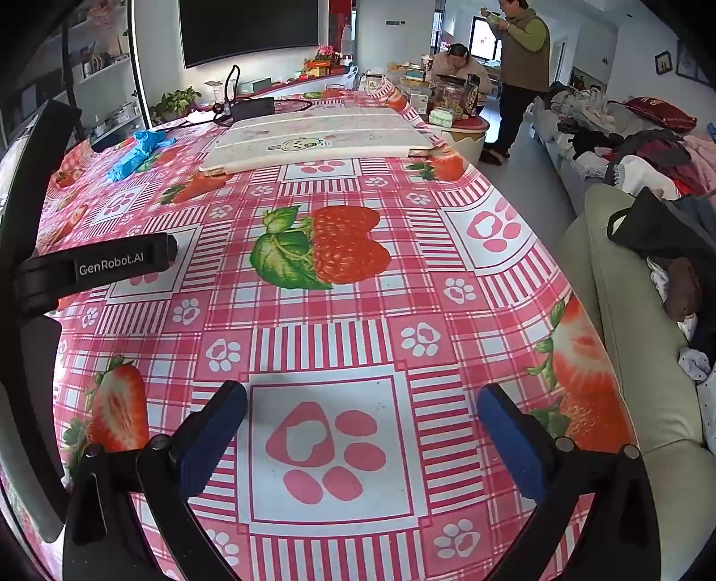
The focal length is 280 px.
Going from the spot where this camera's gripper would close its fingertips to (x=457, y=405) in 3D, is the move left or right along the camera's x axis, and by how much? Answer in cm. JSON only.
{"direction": "right", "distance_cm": 4.1}

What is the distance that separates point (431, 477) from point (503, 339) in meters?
0.076

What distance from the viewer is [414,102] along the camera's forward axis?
2.935 ft

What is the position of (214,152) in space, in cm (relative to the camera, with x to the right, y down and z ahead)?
(-16.7, -17.5, 24.6)

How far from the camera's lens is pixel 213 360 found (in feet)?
0.392

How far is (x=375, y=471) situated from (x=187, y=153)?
1.356ft

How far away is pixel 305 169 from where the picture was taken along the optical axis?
0.760 feet

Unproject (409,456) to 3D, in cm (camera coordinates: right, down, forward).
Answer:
(1.9, 6.0, 9.6)

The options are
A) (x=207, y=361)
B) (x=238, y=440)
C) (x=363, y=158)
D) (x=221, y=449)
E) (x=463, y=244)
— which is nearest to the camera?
(x=221, y=449)

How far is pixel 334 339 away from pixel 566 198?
1.987 meters

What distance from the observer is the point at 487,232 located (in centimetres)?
17.0

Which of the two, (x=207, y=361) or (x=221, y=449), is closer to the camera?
(x=221, y=449)

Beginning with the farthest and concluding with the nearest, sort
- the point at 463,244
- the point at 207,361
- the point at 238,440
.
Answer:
the point at 463,244
the point at 207,361
the point at 238,440

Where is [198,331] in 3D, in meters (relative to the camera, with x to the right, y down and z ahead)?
(-0.086, 0.014, 0.128)

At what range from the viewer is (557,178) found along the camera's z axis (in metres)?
1.543

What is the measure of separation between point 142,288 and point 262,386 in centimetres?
11.7

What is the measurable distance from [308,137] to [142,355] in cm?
26.1

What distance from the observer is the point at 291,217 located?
0.600 feet

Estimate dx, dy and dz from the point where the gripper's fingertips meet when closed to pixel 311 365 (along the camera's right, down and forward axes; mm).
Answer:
(-23, -9, -9)

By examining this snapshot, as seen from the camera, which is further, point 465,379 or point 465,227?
point 465,227

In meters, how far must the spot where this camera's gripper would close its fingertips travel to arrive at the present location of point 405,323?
0.035

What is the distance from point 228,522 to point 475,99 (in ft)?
5.336

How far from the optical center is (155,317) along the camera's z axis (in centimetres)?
13.1

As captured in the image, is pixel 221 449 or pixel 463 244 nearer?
pixel 221 449

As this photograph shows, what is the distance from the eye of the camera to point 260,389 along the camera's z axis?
11.3 cm

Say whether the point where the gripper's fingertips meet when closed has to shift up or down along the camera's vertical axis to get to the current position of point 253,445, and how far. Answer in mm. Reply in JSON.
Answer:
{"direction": "down", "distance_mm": 22}

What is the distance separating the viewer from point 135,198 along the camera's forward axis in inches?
8.60
